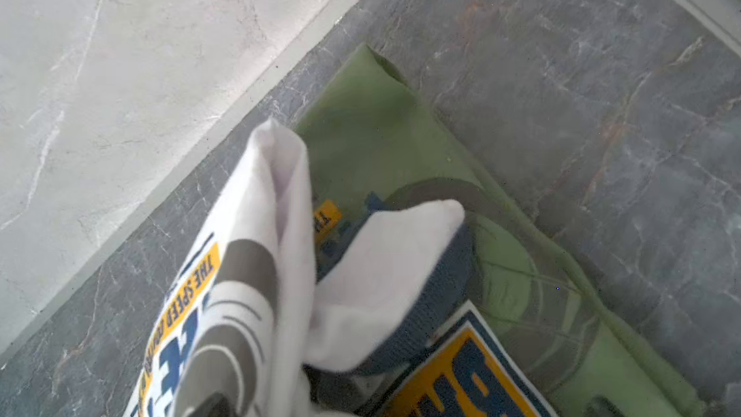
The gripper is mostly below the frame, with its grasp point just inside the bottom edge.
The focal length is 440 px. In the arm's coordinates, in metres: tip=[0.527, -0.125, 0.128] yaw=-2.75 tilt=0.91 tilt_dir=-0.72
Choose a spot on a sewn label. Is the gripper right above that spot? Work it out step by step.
Sewn label: pixel (463, 397)
Going straight down, the gripper lands at: (502, 380)
Error right in the image ≈ -0.014 m
Error up in the image ≈ -0.005 m
Image right, in the arm's axes = (cos(yaw), sin(yaw)) = (cos(-2.75), sin(-2.75)) = (-0.924, -0.382)
Image up, in the arm's axes = (-sin(yaw), cos(yaw)) = (0.382, -0.924)
Move = error right × image right + error up × image up = -0.014 × (-0.924, -0.382) + (-0.005) × (0.382, -0.924) = (0.011, 0.010) m
Goal = tip + move = (0.527, -0.125) + (0.011, 0.010) = (0.538, -0.115) m
Length of the move = √(0.011² + 0.010²) = 0.015 m
Lined up (within 0.02 m)? 0.015 < 0.02, so yes
